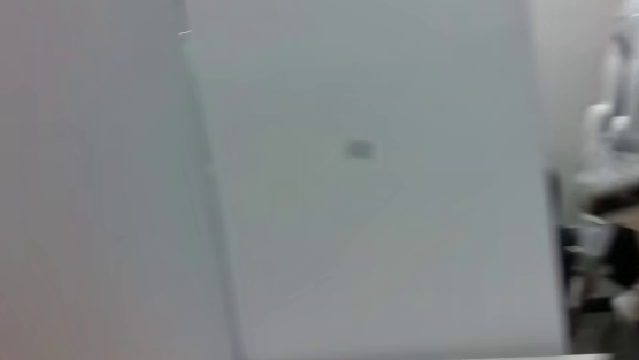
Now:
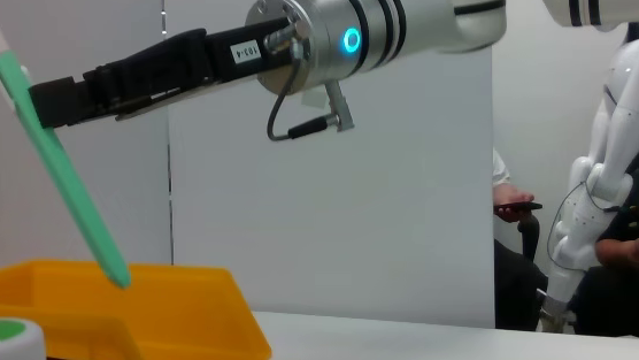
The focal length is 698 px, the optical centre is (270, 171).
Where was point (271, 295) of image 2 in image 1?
[340, 344]
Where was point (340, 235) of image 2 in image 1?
[401, 279]
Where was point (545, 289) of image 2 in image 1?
[574, 243]
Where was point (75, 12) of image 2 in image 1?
[112, 113]
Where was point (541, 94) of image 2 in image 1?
[547, 45]
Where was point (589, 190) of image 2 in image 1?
[614, 145]
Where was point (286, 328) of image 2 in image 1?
out of view
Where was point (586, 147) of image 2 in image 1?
[596, 94]
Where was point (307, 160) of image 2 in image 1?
[357, 210]
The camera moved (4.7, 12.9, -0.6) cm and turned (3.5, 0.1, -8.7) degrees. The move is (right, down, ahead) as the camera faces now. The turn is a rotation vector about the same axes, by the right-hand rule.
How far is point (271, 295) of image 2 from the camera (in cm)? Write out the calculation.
In image 1: (340, 344)
Lens distortion: small
With the camera's turn undone = (340, 344) rotated by (-3.5, -0.1, 8.7) degrees = (309, 399)
Disparity in y = 399 - 295 = 104 px
Pixels from centre = 399 - 171 = 228 px
Depth = (focal length * move down - pixels from centre * move ahead) / disparity = (698 * 12.9 - 228 * (-0.6)) / 104 = (9004.2 - (-136.8)) / 104 = 9141 / 104 = 87.9 cm
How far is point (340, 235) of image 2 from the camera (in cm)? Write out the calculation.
In image 1: (401, 279)
Lens distortion: small
With the camera's turn undone = (401, 279) rotated by (-3.5, -0.1, 8.7) degrees = (380, 342)
Disparity in y = 342 - 235 = 107 px
Pixels from centre = 342 - 171 = 171 px
Depth = (focal length * move down - pixels from centre * move ahead) / disparity = (698 * 12.9 - 171 * (-0.6)) / 107 = (9004.2 - (-102.6)) / 107 = 9106.8 / 107 = 85.1 cm
